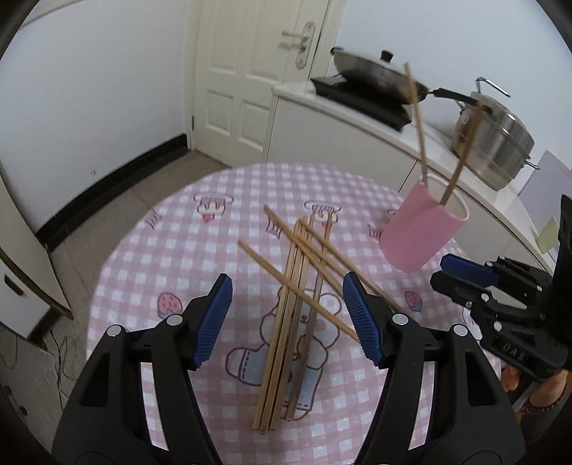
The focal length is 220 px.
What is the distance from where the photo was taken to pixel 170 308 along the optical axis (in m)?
0.17

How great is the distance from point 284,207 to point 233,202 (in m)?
0.07

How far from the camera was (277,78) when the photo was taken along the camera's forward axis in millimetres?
938

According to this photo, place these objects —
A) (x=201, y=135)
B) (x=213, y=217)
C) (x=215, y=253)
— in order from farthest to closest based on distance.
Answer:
(x=201, y=135)
(x=213, y=217)
(x=215, y=253)

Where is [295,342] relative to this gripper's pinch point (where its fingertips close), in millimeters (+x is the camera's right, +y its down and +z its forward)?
(7, 75, 48)

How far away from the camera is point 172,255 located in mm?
211

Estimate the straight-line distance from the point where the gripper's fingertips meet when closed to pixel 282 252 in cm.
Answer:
11.5

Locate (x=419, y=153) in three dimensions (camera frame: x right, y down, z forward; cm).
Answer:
(29.3, -14.8, 41.3)

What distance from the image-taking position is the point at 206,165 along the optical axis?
4.776ft

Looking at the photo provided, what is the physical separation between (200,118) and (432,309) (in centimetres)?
160.9

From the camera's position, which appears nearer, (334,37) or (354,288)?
(354,288)

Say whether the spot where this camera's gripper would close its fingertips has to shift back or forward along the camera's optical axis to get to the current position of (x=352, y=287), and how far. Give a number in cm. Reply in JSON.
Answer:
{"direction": "back", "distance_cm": 2.7}

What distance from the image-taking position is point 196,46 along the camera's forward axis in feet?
3.25

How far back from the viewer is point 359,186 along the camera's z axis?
36.9cm

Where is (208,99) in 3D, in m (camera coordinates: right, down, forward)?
(-0.511, -0.783, 1.217)

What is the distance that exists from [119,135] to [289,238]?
1393 millimetres

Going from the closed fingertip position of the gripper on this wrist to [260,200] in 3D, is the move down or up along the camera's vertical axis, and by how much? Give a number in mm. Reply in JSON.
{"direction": "up", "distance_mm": 62}

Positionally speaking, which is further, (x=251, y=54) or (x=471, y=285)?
(x=251, y=54)

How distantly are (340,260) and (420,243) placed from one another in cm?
9.9

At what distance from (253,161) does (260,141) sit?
0.521ft

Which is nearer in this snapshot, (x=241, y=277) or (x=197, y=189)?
(x=241, y=277)

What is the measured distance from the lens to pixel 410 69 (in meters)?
0.63

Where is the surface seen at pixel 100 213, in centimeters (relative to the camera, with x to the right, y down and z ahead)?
(-112.7, -4.5, 98.0)

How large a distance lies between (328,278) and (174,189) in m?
1.27

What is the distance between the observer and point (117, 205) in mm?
1050

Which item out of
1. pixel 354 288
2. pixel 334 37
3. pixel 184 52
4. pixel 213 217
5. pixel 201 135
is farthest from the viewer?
pixel 201 135

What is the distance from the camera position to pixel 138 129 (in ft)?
3.65
